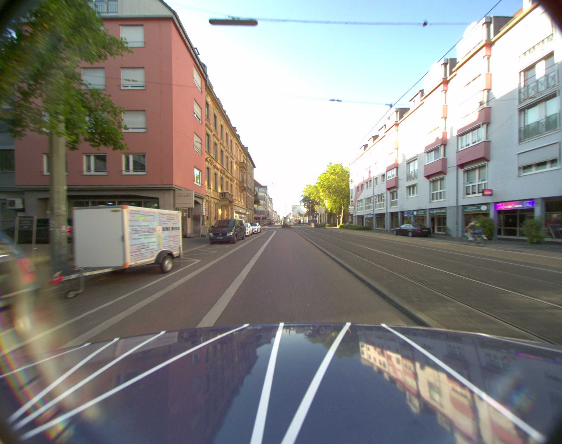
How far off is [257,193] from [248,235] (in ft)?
166

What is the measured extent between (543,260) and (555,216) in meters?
7.39

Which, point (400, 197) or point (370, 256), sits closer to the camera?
point (370, 256)

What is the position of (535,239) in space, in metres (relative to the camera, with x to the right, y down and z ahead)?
(16.51, 1.02, 12.84)

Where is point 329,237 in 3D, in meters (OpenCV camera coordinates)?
(5.70, 1.63, 23.68)

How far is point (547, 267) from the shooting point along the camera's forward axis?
29.6ft

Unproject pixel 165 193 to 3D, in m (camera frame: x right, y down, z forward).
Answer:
(-8.72, -2.30, 14.81)

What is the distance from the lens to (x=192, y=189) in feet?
55.5

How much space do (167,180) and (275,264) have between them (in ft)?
35.9

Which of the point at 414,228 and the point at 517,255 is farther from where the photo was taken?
the point at 414,228

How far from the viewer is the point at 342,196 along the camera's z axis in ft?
166

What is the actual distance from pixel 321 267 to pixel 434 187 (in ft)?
72.2

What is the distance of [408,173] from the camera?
2665 cm

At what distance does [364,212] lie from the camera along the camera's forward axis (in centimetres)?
4048

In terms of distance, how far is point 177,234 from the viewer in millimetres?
7357

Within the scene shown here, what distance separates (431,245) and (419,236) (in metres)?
2.19

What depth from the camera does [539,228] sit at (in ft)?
41.6

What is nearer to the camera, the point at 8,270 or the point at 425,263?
the point at 8,270

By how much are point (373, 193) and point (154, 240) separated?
3753 cm

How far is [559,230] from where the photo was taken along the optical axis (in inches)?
556

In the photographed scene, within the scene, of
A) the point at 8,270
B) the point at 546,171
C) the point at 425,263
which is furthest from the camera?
the point at 546,171

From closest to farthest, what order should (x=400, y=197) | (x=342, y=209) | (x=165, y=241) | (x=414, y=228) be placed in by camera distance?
(x=165, y=241), (x=414, y=228), (x=400, y=197), (x=342, y=209)

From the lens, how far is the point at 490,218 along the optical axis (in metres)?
15.9
